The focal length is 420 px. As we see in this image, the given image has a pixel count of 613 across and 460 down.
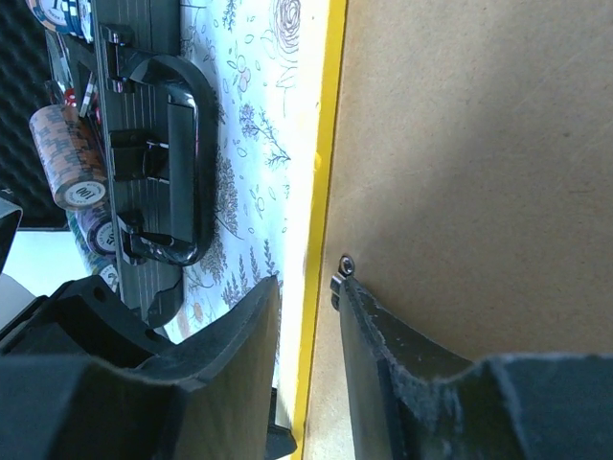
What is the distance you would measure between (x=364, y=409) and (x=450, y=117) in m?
0.076

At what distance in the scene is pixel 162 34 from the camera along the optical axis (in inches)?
10.19

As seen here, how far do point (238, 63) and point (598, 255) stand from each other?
0.185 metres

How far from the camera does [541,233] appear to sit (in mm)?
96

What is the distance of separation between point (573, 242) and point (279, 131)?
135mm

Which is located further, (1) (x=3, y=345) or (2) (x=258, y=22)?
(2) (x=258, y=22)

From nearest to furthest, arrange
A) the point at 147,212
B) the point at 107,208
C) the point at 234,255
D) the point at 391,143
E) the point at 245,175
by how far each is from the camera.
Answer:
the point at 391,143, the point at 245,175, the point at 234,255, the point at 147,212, the point at 107,208

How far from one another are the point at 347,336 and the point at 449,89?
7.5cm

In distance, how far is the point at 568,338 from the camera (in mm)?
94

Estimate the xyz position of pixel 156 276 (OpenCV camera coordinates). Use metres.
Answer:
(-0.121, 0.038, 0.335)

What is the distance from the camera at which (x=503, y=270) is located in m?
0.105

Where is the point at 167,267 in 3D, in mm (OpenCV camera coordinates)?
(-113, 31, 338)

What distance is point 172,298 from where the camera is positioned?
1.177 ft

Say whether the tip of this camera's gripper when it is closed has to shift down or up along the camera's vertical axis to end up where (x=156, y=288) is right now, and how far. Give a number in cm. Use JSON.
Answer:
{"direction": "down", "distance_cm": 2.8}

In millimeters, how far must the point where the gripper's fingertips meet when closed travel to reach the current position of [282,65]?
99

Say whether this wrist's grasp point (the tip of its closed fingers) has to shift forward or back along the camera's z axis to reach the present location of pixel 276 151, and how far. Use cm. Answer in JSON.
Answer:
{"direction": "forward", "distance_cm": 5.0}

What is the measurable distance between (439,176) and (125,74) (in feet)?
0.674

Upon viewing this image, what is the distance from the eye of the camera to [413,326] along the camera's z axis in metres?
0.132

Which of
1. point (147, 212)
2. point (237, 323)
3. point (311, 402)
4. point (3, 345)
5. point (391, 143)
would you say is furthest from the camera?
point (147, 212)

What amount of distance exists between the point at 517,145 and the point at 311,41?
7.9cm

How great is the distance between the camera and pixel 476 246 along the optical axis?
0.110m

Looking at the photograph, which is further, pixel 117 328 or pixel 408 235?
pixel 117 328

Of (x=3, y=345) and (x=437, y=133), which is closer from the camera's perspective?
(x=437, y=133)

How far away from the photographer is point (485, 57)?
0.322 feet

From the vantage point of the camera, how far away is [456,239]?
114 mm

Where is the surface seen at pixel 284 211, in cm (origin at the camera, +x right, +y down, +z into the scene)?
(-1.0, -0.9, 20.1)

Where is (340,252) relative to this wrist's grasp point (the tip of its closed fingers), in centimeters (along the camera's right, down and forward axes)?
(1.2, -1.2, 0.6)
